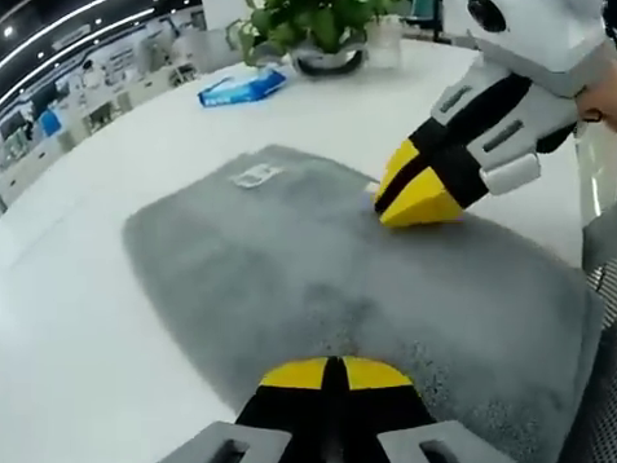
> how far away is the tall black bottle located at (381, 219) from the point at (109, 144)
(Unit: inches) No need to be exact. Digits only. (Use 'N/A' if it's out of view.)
N/A
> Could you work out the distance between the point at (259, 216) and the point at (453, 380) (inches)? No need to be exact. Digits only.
7
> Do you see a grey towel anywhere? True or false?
True
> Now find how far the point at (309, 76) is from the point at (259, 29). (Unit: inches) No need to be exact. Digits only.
7
